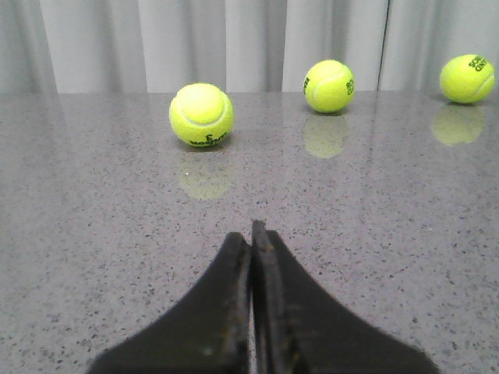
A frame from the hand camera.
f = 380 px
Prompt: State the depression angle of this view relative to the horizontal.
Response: approx. 28 deg

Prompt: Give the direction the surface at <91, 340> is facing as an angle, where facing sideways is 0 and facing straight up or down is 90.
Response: approx. 90 deg

